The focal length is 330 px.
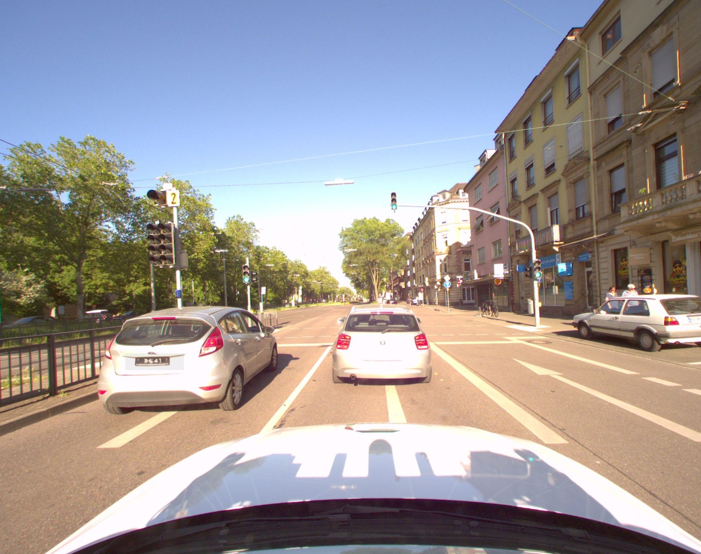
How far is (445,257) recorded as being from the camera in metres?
48.6

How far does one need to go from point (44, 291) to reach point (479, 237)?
55170mm

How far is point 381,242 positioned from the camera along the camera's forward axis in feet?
211

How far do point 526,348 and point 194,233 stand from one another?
147ft

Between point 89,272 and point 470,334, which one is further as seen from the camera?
point 89,272

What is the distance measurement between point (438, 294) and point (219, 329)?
166ft

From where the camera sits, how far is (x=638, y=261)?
41.4 ft

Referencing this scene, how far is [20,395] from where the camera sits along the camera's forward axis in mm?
5238

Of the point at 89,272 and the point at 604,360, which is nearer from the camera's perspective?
the point at 604,360

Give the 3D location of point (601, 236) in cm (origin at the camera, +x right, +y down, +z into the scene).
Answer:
(1191, -187, 1511)

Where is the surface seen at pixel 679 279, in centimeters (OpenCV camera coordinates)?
(1236, 9, 1172)

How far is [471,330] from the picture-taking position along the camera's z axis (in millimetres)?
14452

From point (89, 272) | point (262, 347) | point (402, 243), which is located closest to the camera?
point (262, 347)

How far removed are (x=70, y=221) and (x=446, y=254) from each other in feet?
141

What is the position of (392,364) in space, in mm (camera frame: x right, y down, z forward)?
(712, 1448, 5388)

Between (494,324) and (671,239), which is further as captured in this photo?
(494,324)

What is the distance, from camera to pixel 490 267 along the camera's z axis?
29.6 m

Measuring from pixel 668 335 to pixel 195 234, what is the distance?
51273 millimetres

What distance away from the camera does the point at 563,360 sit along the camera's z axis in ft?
24.2

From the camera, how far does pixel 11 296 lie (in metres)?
42.7

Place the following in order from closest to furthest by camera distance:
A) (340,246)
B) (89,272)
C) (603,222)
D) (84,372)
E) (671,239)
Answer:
1. (84,372)
2. (671,239)
3. (603,222)
4. (89,272)
5. (340,246)

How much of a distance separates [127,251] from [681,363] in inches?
1861

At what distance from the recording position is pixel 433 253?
5428 cm
